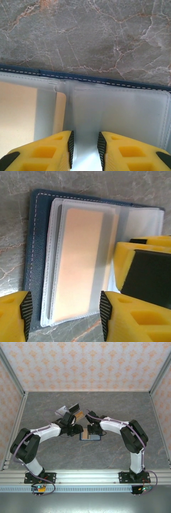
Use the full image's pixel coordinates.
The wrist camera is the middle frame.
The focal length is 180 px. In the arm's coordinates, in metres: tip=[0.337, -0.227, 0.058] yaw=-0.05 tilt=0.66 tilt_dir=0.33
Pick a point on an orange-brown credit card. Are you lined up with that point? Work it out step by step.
Orange-brown credit card: at (79, 259)
Going straight down, the gripper lands at: (33, 273)
Gap right in the picture ≈ 0.038 m
Gap up in the picture ≈ 0.003 m
Picture right, in the arm's axes = (cos(yaw), sin(yaw)) = (cos(-0.05), sin(-0.05)) = (0.999, -0.050)
Picture up, in the arm's axes = (-sin(yaw), cos(yaw)) = (0.050, 0.999)
Move = gap right × picture right + gap up × picture up = 0.038 × (0.999, -0.050) + 0.003 × (0.050, 0.999) = (0.038, 0.001) m
New position = tip + move = (0.337, -0.227) + (0.038, 0.001) = (0.375, -0.226) m
Distance to move = √(0.038² + 0.001²) = 0.038 m
Lined up (within 0.02 m)? 0.038 ≥ 0.02, so no
